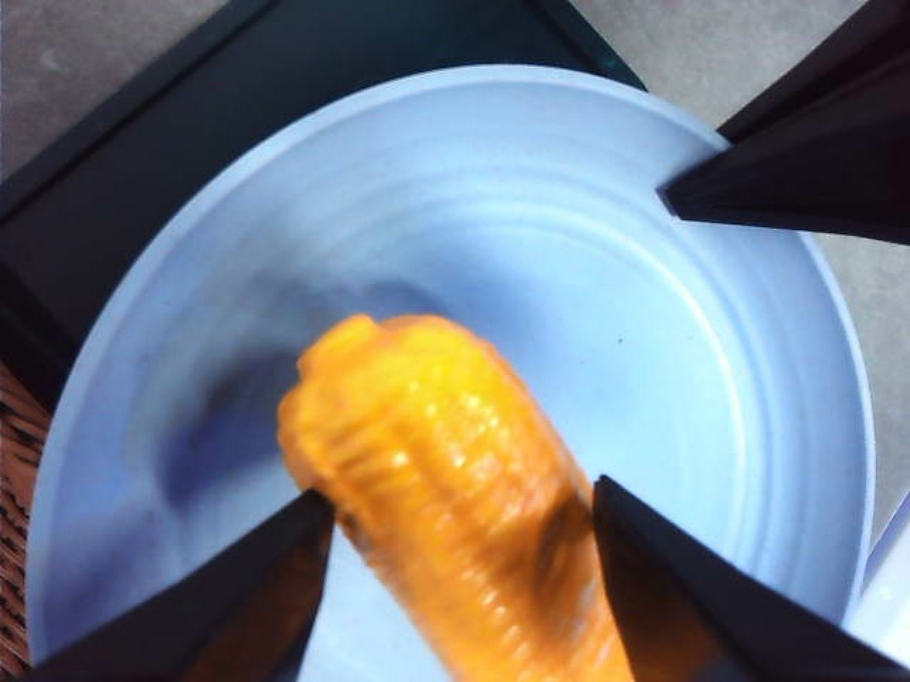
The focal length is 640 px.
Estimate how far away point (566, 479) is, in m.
0.123
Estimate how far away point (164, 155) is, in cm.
25.8
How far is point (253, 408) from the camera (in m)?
0.160
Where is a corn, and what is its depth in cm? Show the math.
Position in the image: (442, 485)
Opposite edges: (384, 583), (562, 441)
Size in the image = sqrt((562 - 384)^2 + (583 - 441)^2) = 228 px
Actual size ≈ 4.3 cm
Depth = focal length * actual size / size in the image = 640 * 4.3 / 228 = 12.1 cm
